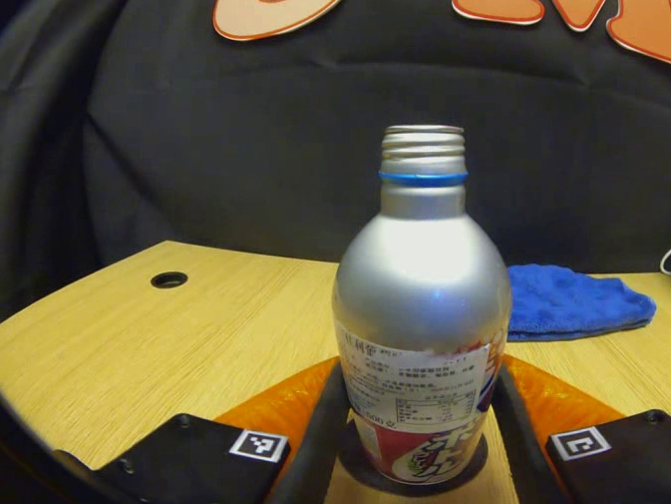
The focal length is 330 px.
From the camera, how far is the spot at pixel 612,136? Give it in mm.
Approximately 242 mm
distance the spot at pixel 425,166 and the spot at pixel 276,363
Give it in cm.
Approximately 23 cm
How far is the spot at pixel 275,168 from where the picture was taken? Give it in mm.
Approximately 388 mm
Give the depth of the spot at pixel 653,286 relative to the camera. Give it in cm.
Approximately 28 cm
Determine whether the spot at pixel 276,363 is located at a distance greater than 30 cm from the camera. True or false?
False
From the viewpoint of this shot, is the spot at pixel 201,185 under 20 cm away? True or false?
False
